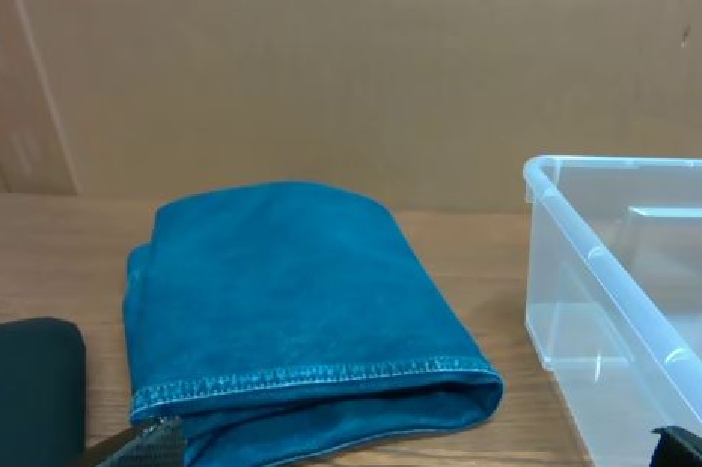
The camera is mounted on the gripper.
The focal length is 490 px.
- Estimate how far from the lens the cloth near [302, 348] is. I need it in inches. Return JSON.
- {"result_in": 11.2}
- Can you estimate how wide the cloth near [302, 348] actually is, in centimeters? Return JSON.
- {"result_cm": 20.5}
